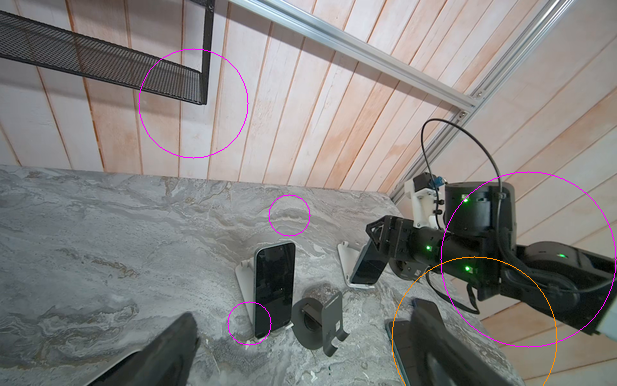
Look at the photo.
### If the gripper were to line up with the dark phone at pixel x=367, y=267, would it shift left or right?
right

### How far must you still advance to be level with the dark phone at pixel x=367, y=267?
11.8 inches

